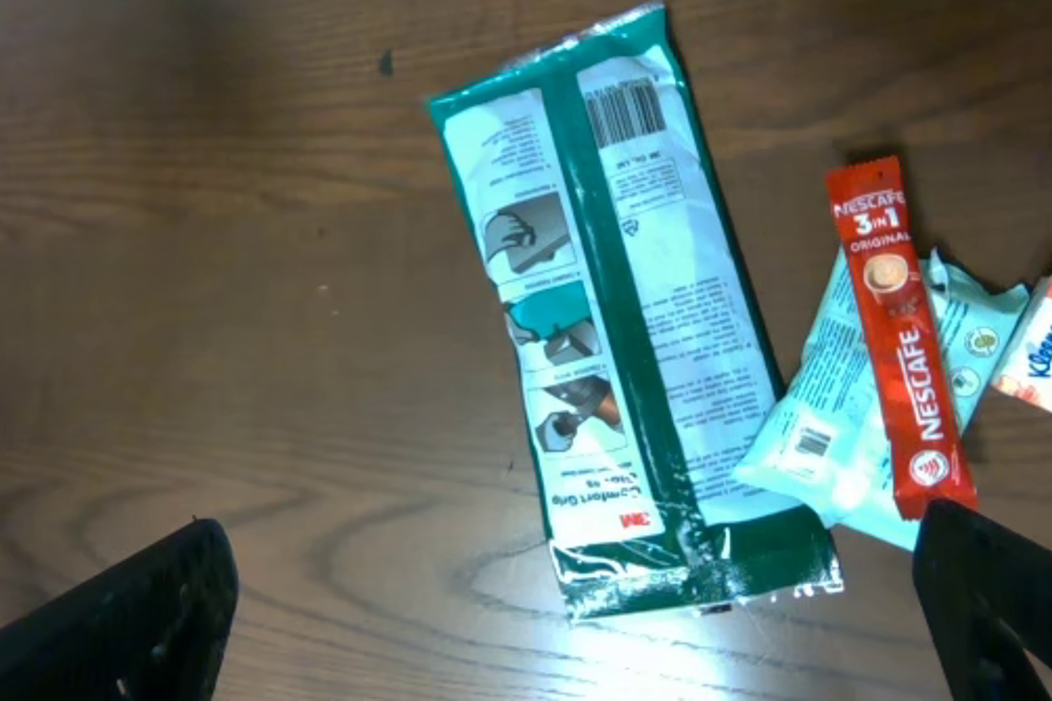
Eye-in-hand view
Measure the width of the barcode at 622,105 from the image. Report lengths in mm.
About 36 mm, judging by the image.

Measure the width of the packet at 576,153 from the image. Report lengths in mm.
About 120 mm, judging by the image.

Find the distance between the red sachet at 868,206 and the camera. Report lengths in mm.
It's 296 mm away.

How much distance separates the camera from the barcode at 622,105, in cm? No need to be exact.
Close to 35 cm.

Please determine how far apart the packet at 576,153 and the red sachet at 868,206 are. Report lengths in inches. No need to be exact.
That's roughly 6 in.

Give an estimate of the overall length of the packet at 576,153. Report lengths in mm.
Around 301 mm long.

